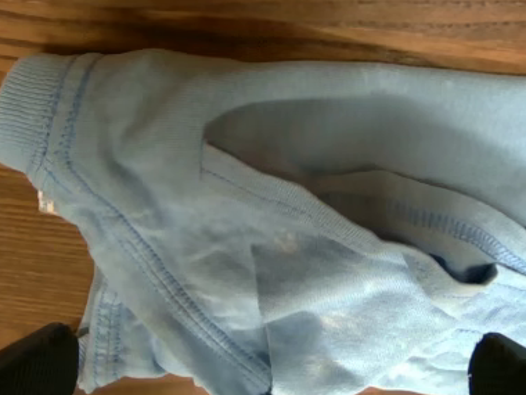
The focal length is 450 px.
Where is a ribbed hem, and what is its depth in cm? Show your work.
Pixel: (18, 126)
Endpoints: (8, 165), (39, 55)
Apparent span = √((39 - 8)² + (165 - 55)²) = 114 px
Real span ≈ 3.9 cm
Depth = focal length × real span / apparent span = 450 × 3.9 / 114 = 15.4 cm
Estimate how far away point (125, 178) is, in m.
0.15
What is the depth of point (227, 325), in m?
0.17
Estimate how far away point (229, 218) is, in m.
0.15
